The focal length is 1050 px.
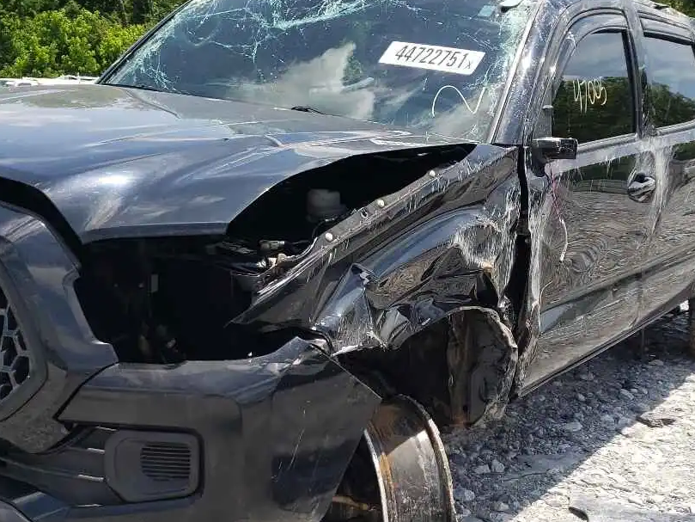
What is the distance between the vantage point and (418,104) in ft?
11.6

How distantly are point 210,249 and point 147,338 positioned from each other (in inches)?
10.3

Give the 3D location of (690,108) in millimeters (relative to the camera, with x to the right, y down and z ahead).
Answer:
(1617, -715, 5026)

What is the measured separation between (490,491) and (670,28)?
7.92 feet

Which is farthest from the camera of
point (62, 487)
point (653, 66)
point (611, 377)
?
point (611, 377)

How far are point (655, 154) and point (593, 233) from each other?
72cm

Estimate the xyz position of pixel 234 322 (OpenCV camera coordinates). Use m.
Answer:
(-0.25, 0.14, 2.36)

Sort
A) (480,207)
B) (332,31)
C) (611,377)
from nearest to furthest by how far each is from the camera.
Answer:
(480,207) < (332,31) < (611,377)

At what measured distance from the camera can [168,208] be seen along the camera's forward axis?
2333mm

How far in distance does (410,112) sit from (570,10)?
3.07ft

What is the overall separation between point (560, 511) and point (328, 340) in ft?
6.32

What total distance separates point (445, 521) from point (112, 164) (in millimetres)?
1448

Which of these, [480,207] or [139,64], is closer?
[480,207]

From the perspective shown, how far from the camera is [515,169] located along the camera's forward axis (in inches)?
132

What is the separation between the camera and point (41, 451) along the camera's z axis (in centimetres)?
230

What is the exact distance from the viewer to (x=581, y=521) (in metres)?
3.91

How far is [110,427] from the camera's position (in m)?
2.27

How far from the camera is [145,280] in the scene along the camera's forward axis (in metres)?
2.39

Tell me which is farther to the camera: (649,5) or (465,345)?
(649,5)

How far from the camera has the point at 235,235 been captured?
2.61 metres

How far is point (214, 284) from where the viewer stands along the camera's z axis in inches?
98.7

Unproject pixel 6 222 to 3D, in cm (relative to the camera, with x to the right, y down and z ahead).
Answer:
(-74, -8, 227)

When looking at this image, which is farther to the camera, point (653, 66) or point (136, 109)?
point (653, 66)
